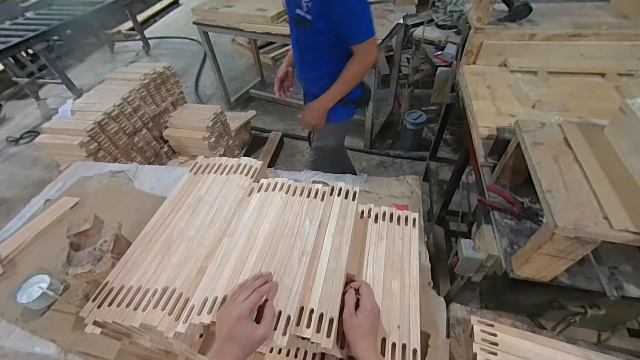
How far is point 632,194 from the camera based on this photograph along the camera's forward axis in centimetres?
55.0

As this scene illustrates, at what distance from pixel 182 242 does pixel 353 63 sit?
79.1 cm

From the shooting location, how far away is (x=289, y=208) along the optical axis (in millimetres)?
684

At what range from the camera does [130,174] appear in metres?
1.178

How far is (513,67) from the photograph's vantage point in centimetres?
119.9

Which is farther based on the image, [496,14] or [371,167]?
[371,167]

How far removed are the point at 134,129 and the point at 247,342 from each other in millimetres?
1745

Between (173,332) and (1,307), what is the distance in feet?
2.546

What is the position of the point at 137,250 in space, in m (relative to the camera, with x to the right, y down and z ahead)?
(-0.423, 0.164, 0.634)

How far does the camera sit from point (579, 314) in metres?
0.971

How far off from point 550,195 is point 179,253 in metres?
0.805

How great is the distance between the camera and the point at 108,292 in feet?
1.875

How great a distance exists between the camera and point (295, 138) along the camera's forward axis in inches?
97.20

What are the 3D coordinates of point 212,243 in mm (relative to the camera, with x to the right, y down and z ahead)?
(-248, 146, 630)

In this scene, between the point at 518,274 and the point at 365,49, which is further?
the point at 365,49

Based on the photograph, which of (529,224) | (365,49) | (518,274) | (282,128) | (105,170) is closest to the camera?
(518,274)

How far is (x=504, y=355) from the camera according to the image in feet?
2.011

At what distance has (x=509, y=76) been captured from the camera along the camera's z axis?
46.24 inches

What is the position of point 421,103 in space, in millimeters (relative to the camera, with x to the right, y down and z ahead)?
(977, -736, 2630)

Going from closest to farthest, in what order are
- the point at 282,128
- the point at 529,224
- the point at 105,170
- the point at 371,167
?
the point at 529,224 → the point at 105,170 → the point at 371,167 → the point at 282,128

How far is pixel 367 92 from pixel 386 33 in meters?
0.749

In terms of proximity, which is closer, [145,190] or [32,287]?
[32,287]

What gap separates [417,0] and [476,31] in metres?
1.399
